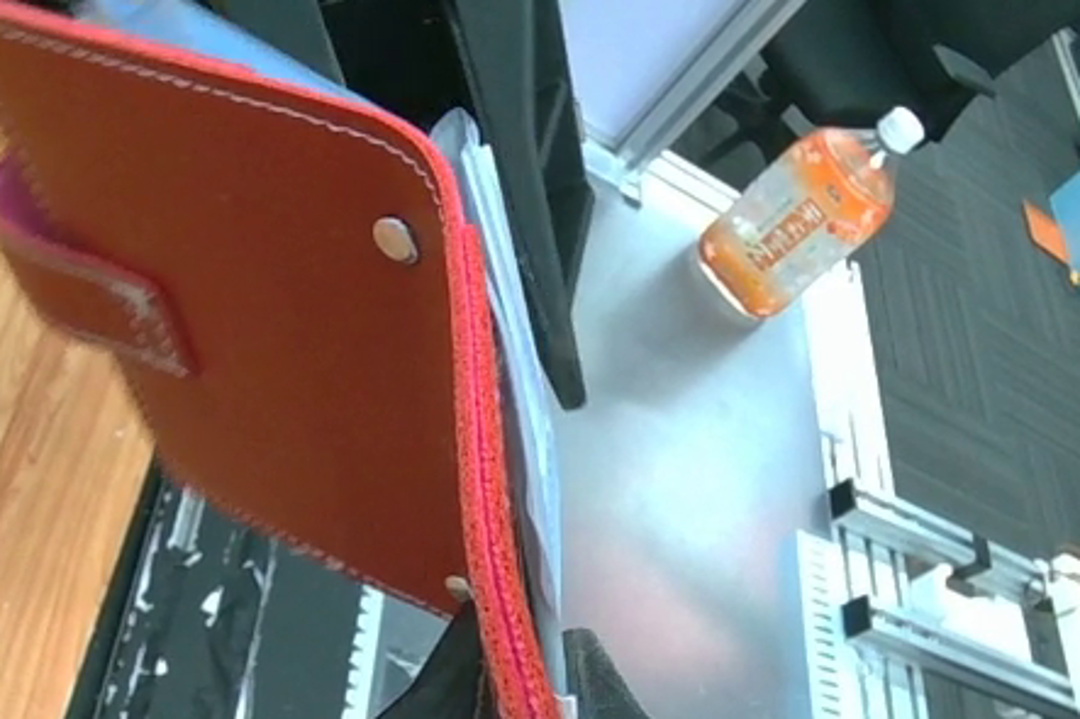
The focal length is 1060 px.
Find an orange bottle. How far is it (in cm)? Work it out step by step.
Pixel: (808, 213)
Edges: (721, 289), (915, 116)
Apparent size = √((915 − 721)² + (289 − 116)²) = 260 px
Actual size ≈ 20.2 cm
Distance = focal length × actual size ÷ apparent size = 1060 × 20.2 ÷ 260 = 82.4 cm
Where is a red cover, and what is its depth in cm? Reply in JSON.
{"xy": [198, 193], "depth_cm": 12.4}
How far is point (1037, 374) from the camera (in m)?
3.18
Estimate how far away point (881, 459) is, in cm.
94.3
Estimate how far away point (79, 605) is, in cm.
50.0
